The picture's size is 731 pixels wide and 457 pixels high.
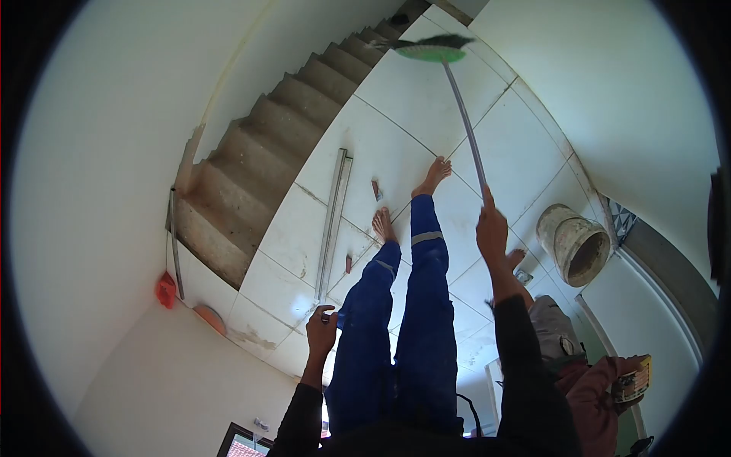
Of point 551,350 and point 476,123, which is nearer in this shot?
point 551,350

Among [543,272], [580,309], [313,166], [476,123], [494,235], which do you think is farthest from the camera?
[580,309]

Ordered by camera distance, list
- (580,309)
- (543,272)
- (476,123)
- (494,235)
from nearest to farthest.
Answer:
(494,235)
(476,123)
(543,272)
(580,309)

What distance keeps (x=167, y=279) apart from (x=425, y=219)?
2442 millimetres

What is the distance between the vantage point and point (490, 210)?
1.604ft

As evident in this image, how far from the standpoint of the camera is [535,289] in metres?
1.193

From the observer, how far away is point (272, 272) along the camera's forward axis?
1.375m

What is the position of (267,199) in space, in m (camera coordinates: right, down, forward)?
(-0.743, -0.194, 1.580)

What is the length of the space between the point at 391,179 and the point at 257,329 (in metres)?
1.693

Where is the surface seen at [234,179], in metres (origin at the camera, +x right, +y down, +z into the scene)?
(-1.007, -0.349, 1.521)

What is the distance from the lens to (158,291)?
5.112ft

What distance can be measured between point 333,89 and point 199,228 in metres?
1.579

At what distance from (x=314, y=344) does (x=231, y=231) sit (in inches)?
51.50

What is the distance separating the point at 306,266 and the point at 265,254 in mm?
270

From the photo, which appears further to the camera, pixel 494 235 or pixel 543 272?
pixel 543 272

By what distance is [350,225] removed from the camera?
3.805 feet

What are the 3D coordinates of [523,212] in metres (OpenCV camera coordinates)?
(0.810, -0.073, 1.041)

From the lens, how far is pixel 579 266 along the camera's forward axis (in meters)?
0.809

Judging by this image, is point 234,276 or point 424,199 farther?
point 234,276

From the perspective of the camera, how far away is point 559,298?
126.6 cm

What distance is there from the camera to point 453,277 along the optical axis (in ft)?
4.073

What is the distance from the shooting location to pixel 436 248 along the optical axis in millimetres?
729

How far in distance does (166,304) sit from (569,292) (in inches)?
142.49
